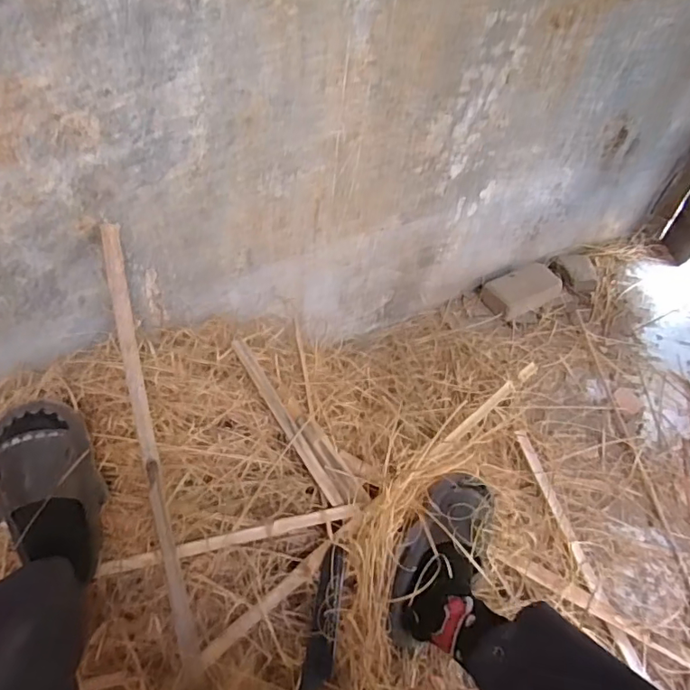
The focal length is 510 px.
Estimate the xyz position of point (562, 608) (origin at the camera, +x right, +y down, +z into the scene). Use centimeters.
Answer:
(36.0, 43.7, 85.4)

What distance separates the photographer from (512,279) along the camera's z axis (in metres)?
1.375

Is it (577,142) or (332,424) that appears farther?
(577,142)

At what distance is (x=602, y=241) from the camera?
1513 mm

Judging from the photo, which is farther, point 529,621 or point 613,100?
point 613,100

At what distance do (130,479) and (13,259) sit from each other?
36.5 cm

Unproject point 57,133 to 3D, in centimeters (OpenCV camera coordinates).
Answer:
(-34.9, -25.7, 62.4)

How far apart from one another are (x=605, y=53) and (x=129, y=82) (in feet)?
2.900

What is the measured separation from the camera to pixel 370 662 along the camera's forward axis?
29.85 inches

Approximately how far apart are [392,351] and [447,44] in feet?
2.119

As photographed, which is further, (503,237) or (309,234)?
(503,237)

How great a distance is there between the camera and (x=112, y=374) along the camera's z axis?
2.820 feet

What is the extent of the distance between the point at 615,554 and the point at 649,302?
2.541ft

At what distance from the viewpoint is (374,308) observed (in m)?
1.215

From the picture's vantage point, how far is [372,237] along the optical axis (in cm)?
104.0

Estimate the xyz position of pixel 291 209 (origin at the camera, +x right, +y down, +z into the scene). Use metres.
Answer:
(-0.093, -0.235, 0.889)

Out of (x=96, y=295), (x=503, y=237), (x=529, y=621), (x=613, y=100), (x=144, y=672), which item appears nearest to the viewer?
(x=529, y=621)

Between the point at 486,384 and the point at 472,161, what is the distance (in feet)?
1.577

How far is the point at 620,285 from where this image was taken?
145.7cm

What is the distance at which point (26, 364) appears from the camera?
83.5 cm

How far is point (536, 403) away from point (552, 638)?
63.6 centimetres

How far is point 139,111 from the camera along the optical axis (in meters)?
0.656

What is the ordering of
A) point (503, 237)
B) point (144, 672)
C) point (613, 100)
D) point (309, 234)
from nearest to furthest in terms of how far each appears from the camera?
point (144, 672), point (309, 234), point (613, 100), point (503, 237)
